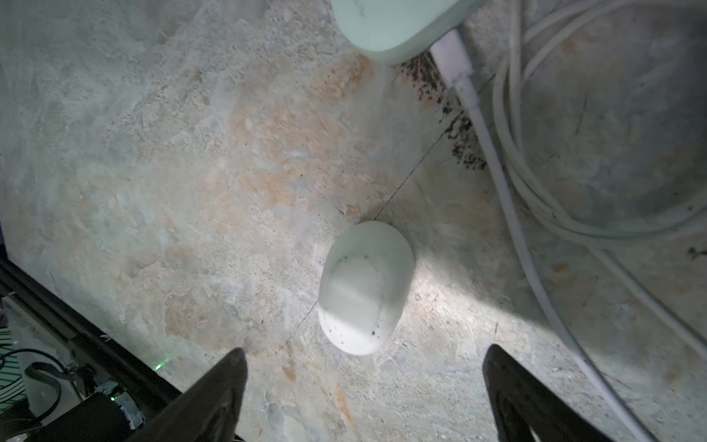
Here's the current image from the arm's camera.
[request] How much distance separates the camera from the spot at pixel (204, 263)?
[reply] ~18.8 cm
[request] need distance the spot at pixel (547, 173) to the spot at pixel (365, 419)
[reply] ~16.8 cm
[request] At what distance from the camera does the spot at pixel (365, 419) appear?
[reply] ~16.2 cm
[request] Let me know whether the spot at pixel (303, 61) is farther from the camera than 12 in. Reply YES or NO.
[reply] NO
